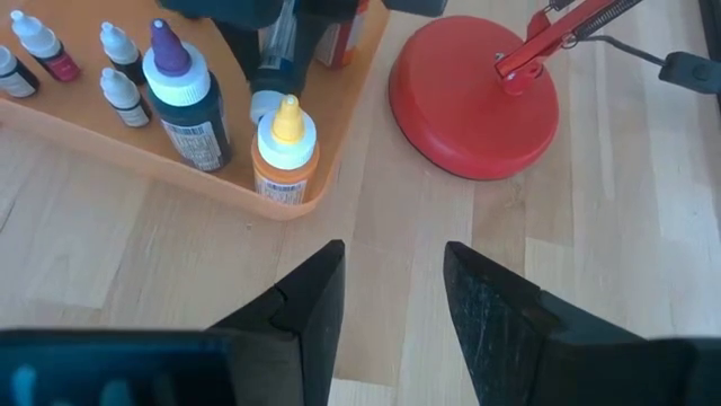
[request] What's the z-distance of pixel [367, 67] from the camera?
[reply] Approximately 308 millimetres.
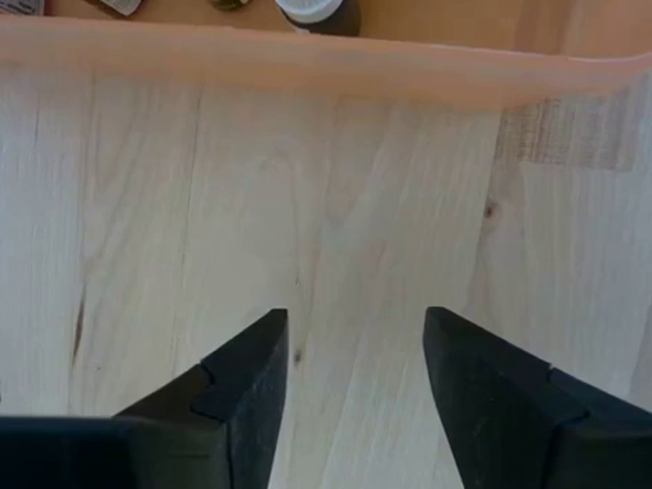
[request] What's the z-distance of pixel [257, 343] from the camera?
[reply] Approximately 82 millimetres.
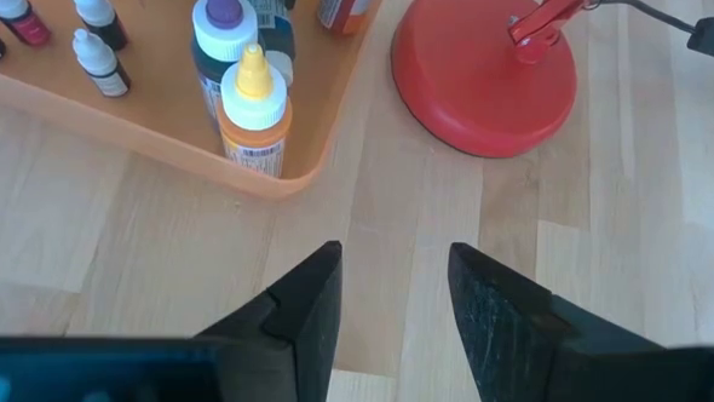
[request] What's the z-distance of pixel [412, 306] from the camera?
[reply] Approximately 254 millimetres.
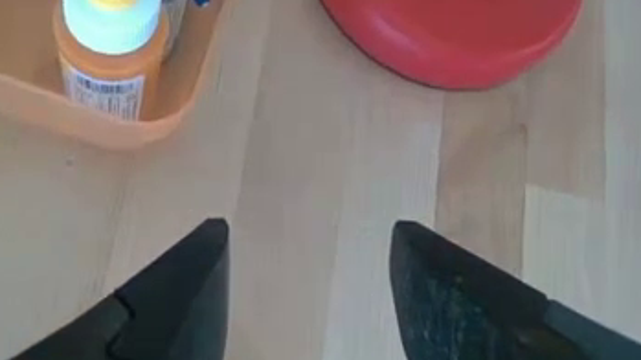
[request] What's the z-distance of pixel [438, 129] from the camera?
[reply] Approximately 298 millimetres.
